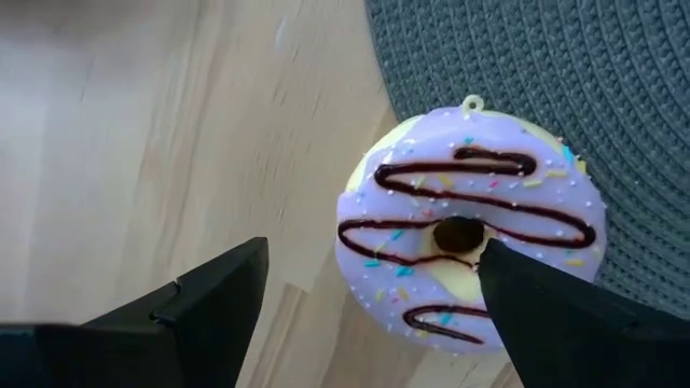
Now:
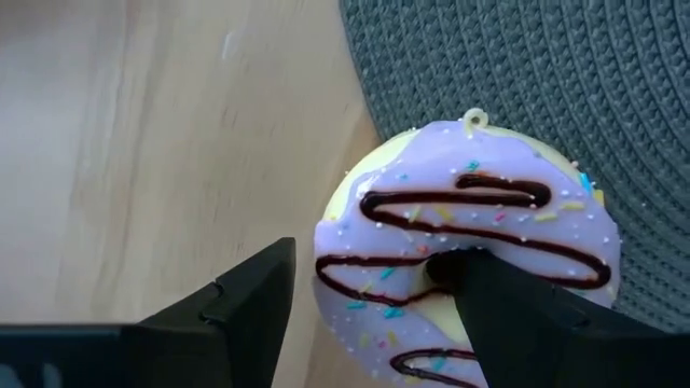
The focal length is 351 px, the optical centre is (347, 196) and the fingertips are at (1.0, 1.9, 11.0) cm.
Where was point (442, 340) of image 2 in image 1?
[448, 297]
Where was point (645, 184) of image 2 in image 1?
[637, 164]
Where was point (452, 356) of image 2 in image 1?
[457, 312]
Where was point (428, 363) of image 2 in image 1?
[436, 318]
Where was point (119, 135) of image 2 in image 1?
[184, 112]
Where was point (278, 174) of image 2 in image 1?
[314, 150]
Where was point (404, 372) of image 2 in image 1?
[415, 326]
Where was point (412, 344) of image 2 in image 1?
[421, 300]
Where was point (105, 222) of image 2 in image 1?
[168, 188]
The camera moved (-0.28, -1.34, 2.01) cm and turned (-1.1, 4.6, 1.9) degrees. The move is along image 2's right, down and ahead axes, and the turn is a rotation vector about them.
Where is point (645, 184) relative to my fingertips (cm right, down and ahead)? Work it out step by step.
In image 1: (637, 164)
Lens distortion: small
Without the rotation = (637, 164) rotated by (1.1, -4.6, -1.9) degrees = (592, 151)
Parallax in x = 592 − 645 = -53 px
Pixels from centre = 592 − 347 = 245 px
Depth = (focal length × move right − pixels from centre × move ahead) / parallax = (351 × (-0.28) − 245 × 2.01) / (-53) = (-98.28 − 492.45) / (-53) = -590.73 / (-53) = 11.1 cm
Right of the camera ≈ 9.6 cm
Down from the camera ≈ -0.4 cm
Offset = (right, down, depth) − fingertips = (9.6, -0.4, 11.1) − (1.0, 1.9, 11.0) = (8.6, -2.3, 0.1) cm
Would the fingertips close on that exact spot? no
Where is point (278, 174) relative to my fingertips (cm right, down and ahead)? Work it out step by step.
In image 1: (314, 150)
Lens distortion: small
Without the rotation = (314, 150) rotated by (1.1, -4.6, -1.9) degrees = (284, 144)
Parallax in y = 144 − 174 = -30 px
Pixels from centre = 144 − 196 = -52 px
Depth = (focal length × move down − pixels from centre × move ahead) / parallax = (351 × (-1.34) − (-52) × 2.01) / (-30) = (-470.34 − (-104.52)) / (-30) = -365.82 / (-30) = 12.2 cm
Right of the camera = (x − centre x) × depth / focal length = (278 − 347) × 12.2 / 351 = -2.4 cm
Down from the camera = (y − centre y) × depth / focal length = (174 − 196) × 12.2 / 351 = -0.8 cm
Offset = (right, down, depth) − fingertips = (-2.4, -0.8, 12.2) − (1.0, 1.9, 11.0) = (-3.4, -2.7, 1.2) cm
Would the fingertips close on that exact spot? no
